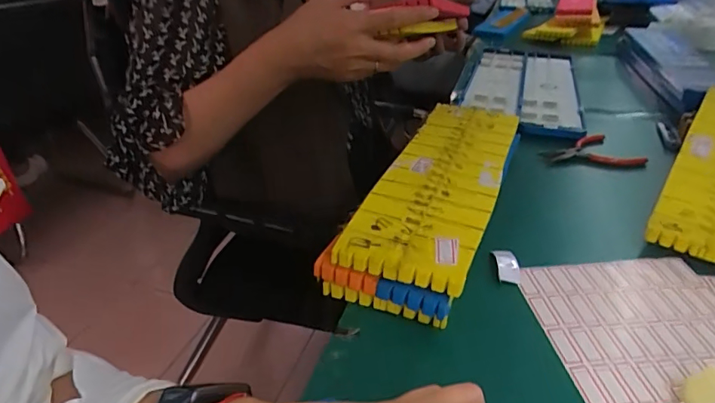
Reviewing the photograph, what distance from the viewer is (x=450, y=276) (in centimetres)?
33.3

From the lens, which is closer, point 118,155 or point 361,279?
point 361,279

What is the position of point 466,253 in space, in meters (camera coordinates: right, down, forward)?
(0.080, 0.038, 0.362)

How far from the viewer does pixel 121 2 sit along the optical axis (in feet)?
2.27

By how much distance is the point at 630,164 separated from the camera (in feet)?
1.94

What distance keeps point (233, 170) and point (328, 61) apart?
1.116ft

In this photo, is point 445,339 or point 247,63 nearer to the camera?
point 445,339

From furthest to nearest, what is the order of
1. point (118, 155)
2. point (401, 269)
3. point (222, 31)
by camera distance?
point (222, 31), point (118, 155), point (401, 269)

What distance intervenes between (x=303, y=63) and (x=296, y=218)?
0.772 feet

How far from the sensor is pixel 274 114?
0.76m

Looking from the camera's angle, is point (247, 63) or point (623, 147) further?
point (623, 147)

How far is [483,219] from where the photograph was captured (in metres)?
0.41

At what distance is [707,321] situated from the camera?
357 millimetres

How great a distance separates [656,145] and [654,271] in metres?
0.30

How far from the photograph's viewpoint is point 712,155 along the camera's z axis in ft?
1.68

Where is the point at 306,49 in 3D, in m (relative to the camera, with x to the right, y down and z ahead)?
(-0.054, -0.161, 0.522)

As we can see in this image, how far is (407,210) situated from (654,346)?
0.20 metres

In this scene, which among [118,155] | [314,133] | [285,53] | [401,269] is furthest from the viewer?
[314,133]

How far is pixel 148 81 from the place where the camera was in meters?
0.61

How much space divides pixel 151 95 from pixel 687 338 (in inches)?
23.08

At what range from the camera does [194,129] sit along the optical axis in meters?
0.56

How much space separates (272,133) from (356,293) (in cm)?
45.7

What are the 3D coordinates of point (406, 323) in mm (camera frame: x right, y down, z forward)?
(36, 88, 355)
